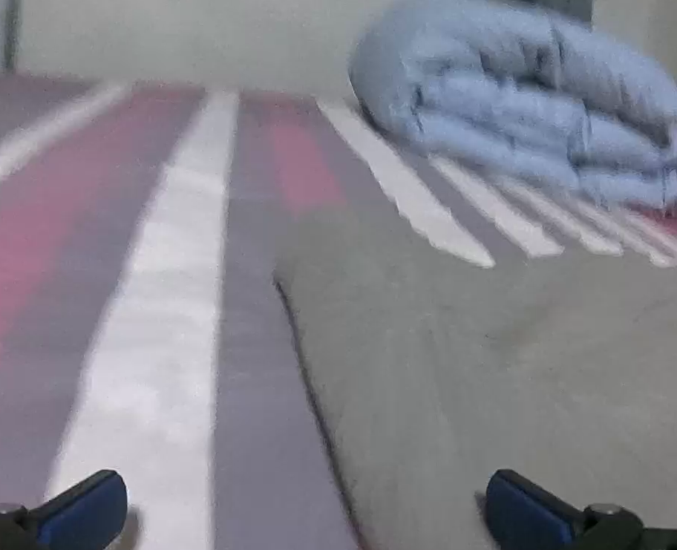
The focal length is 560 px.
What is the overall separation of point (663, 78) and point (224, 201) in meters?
0.774

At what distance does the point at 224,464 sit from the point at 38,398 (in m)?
0.078

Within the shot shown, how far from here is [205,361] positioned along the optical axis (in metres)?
0.224

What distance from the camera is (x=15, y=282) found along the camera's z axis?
251 mm

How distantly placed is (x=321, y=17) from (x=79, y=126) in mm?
1155

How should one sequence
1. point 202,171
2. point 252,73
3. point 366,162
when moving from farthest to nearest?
point 252,73
point 366,162
point 202,171

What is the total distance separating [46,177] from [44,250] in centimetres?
14.7

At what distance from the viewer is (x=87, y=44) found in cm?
141.0

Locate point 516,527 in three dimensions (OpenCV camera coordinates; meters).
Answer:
(0.044, 0.060, 0.117)

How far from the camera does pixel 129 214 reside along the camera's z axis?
356mm

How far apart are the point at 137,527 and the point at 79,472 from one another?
30mm

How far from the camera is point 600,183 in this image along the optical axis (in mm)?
787

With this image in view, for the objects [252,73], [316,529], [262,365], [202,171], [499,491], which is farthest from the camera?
[252,73]

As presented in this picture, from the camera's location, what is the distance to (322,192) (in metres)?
0.468

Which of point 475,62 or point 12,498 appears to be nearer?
point 12,498

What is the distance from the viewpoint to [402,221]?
44.2 centimetres

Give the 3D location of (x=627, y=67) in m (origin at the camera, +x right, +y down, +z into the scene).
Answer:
(0.452, -0.336, 0.729)

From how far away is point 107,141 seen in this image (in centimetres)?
52.8

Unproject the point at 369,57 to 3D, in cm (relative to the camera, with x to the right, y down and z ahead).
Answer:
(5.2, -35.4, 83.6)

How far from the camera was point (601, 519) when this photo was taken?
0.087m

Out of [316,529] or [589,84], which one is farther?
[589,84]

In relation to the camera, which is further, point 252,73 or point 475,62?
point 252,73

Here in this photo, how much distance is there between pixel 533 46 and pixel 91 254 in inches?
26.25
